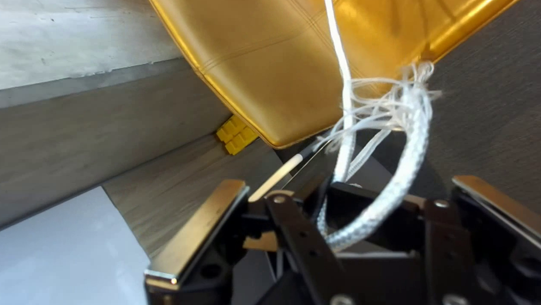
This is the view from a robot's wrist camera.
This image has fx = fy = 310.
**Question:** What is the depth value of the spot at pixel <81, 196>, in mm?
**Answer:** About 1077 millimetres.

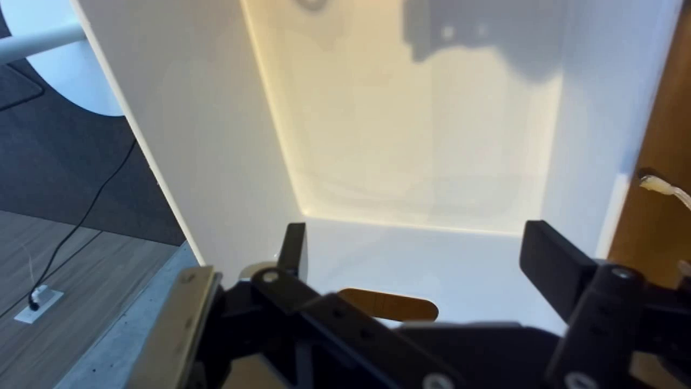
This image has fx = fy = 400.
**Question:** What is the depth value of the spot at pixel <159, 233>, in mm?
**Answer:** About 1822 millimetres.

